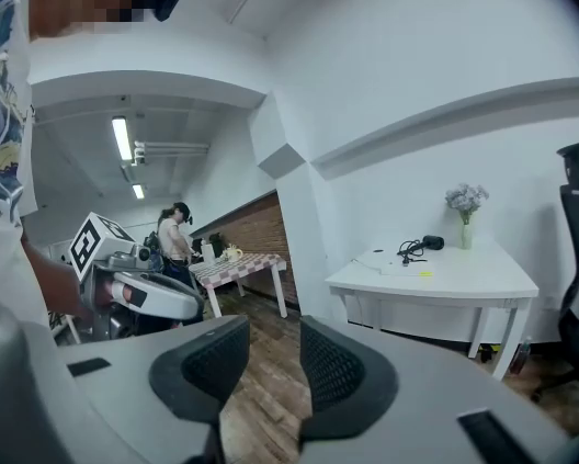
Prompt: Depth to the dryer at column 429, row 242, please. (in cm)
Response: Estimated at 82.1 centimetres.

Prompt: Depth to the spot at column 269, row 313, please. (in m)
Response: I'd say 2.077 metres.

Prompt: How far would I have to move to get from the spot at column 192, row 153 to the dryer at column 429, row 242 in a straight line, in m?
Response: It comes to 3.984 metres.

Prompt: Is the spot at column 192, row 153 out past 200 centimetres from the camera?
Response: yes

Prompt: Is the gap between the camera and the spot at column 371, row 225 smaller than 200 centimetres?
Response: yes

